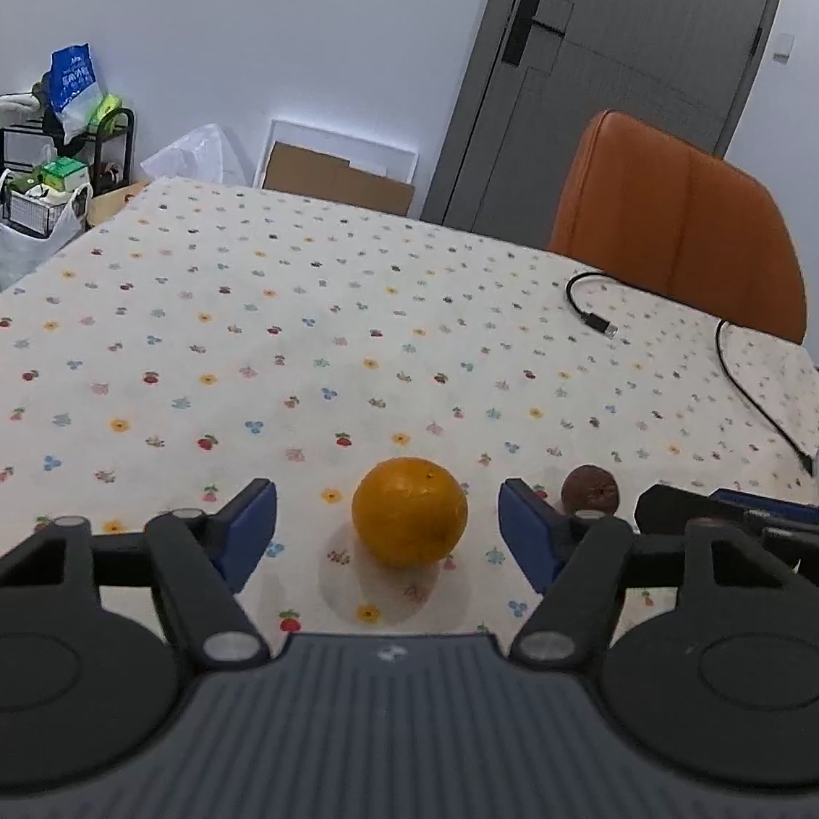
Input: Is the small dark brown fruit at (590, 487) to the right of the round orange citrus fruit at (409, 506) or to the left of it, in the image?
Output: Right
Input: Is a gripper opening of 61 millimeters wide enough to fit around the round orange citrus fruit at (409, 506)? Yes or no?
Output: Yes
